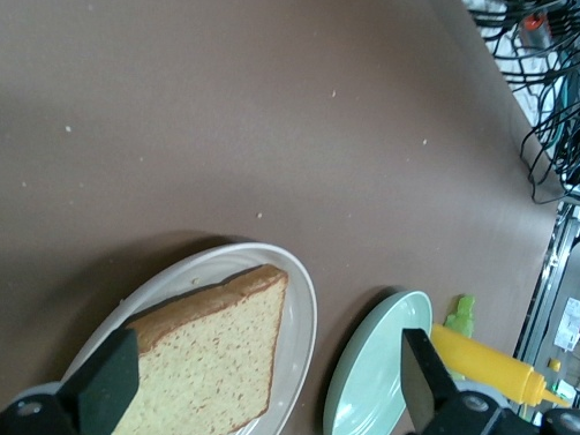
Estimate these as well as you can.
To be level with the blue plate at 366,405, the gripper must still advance 32.6cm.
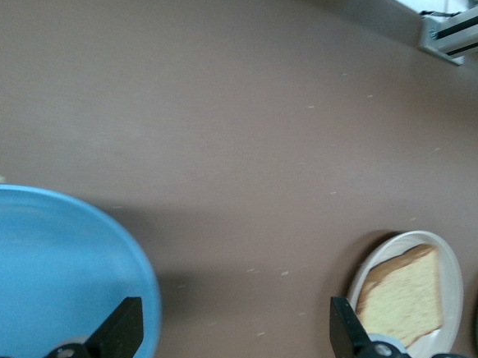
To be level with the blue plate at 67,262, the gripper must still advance 6.9cm.
